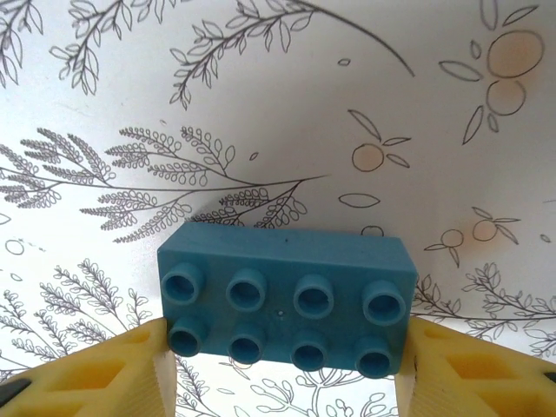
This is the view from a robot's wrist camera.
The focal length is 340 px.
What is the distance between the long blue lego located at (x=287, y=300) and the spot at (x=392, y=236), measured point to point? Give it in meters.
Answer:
0.04 m.
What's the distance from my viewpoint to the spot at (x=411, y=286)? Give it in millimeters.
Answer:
80 mm.
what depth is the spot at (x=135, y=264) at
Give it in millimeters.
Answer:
110 mm.
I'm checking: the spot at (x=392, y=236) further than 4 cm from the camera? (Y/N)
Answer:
Y.
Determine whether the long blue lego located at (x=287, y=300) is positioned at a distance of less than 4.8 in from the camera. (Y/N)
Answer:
Y.
